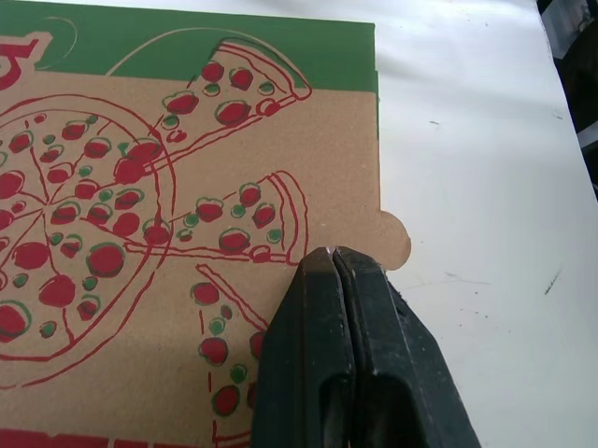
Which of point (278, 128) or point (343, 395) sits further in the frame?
point (278, 128)

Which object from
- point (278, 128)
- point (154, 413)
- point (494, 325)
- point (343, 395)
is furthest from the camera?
point (494, 325)

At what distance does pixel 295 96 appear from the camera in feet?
0.417

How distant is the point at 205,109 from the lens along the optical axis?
4.96 inches

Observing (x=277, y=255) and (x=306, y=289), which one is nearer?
(x=306, y=289)

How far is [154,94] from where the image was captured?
0.427ft

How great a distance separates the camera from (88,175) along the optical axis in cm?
11.6

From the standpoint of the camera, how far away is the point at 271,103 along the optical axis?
12.6cm

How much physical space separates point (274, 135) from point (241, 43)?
4.4 centimetres

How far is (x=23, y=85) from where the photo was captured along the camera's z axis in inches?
5.23

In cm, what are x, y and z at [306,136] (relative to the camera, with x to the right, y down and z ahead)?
(0.2, -2.9, 12.1)

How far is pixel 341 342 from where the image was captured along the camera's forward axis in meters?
0.061

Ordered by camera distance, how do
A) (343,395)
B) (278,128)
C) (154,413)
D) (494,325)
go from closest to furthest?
(343,395) < (154,413) < (278,128) < (494,325)

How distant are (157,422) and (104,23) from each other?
14.7 centimetres

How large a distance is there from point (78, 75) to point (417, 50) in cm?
21.8

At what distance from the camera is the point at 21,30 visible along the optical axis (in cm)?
14.4

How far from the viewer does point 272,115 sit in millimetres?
124

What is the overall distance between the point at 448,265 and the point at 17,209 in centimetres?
17.0

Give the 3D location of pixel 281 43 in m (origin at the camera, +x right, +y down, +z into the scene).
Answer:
(-0.007, -0.068, 0.137)

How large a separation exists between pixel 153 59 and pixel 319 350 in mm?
127

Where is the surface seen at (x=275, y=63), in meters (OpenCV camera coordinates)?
(-0.009, -0.058, 0.133)

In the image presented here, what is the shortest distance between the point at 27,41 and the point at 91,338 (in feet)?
0.404

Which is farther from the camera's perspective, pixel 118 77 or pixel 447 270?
pixel 447 270
